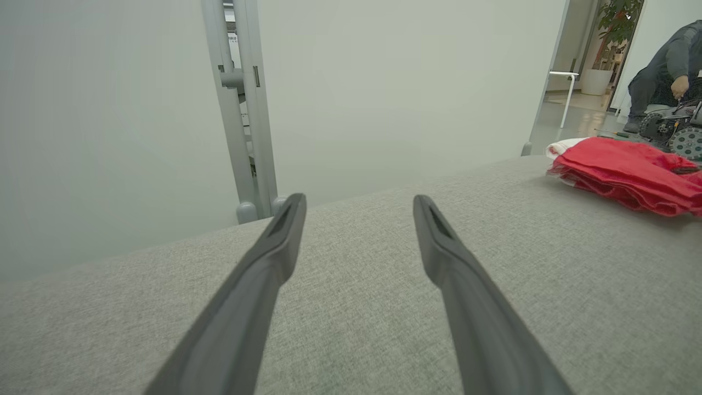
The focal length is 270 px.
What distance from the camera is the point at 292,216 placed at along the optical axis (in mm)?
91

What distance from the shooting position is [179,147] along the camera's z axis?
1.518 feet

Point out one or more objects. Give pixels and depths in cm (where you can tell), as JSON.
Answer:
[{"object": "grey post", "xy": [260, 109], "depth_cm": 49.4}, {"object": "person", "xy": [666, 66]}, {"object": "garment", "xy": [625, 173], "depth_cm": 27.4}]

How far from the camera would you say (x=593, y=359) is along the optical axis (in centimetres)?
13.6

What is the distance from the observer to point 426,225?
88 mm

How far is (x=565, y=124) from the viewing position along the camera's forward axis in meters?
2.604

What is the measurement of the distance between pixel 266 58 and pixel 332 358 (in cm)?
47.4

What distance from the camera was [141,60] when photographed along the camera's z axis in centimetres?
39.3

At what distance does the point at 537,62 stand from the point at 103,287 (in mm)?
1077

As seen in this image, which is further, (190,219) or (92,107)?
(190,219)

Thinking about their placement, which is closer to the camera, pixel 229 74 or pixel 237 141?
pixel 229 74

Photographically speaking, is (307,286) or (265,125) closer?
(307,286)

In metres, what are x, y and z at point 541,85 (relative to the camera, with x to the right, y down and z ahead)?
(0.616, -0.335, 0.848)

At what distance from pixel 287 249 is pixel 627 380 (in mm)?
183

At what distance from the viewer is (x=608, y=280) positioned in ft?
0.616

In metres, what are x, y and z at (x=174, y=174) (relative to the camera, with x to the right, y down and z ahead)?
(-0.317, -0.025, 0.474)

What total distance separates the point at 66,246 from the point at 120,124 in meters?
0.235

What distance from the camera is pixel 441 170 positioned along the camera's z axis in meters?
0.780
